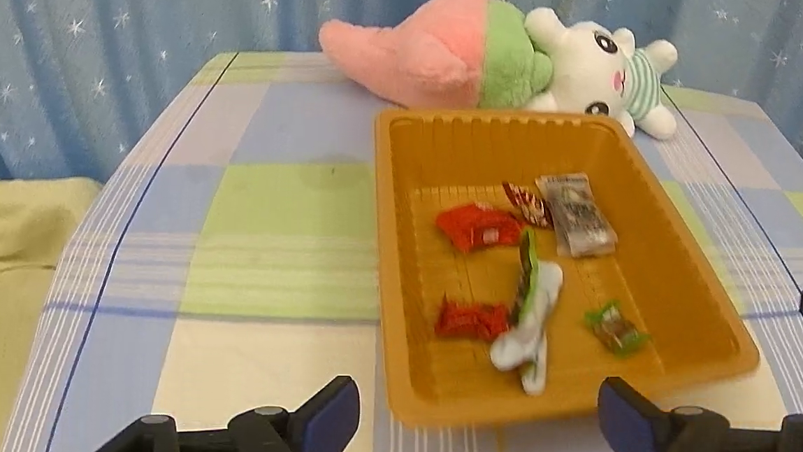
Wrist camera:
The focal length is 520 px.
Report the depth value at the small green candy at column 617, row 332. Give it in inches. Leave out the unit. 14
Which is the more distant of the white bone-shaped packet at column 528, row 331 and the grey sachet at column 577, row 215? grey sachet
The orange plastic tray at column 675, row 229 — depth? Give it in inches. Leave out the unit. 14
Give the 3D distance separating the orange plastic tray at column 675, row 229 and the white bunny plush at column 605, row 75. Give it in inches. Leave out the unit. 8
What's the range from the camera to the pink-and-green plush at column 437, row 54? Give it in inches. Leave out the unit. 17
